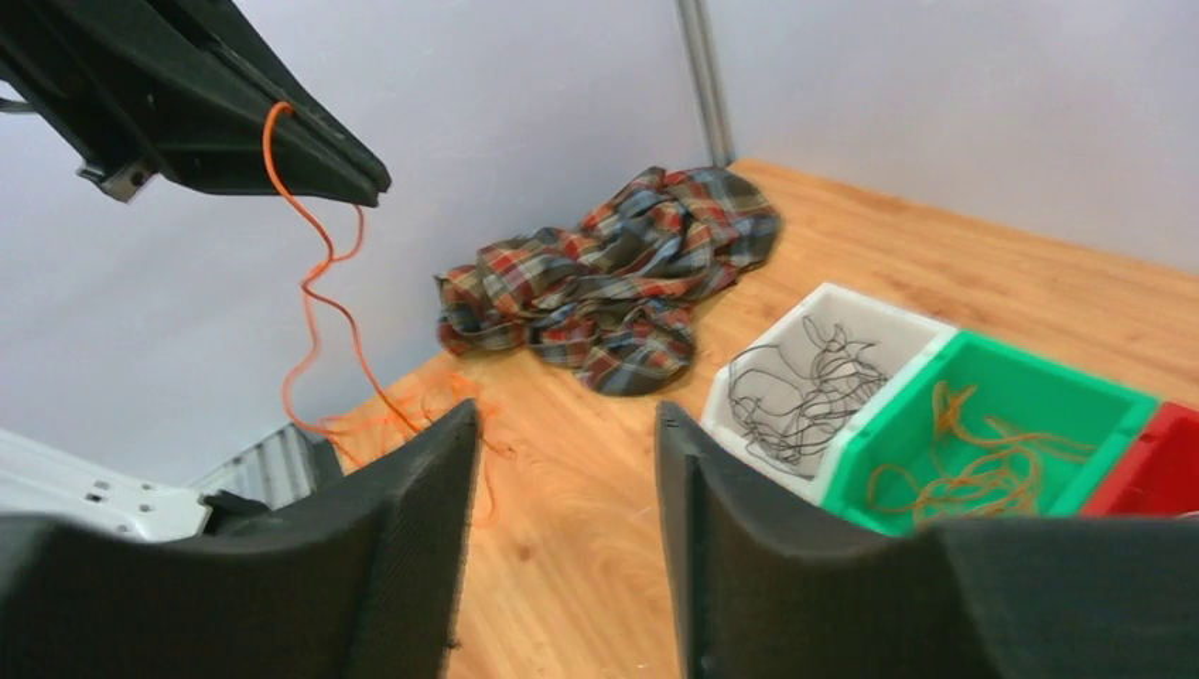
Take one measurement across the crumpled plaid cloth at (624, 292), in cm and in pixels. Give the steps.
Real size: about 37.9 cm
Opposite edges: (500, 353), (780, 218)
Size in the image = sqrt((780 - 500)^2 + (353 - 218)^2) = 311 px
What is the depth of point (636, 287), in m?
0.651
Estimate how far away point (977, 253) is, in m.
0.616
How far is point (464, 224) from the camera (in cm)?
78.7
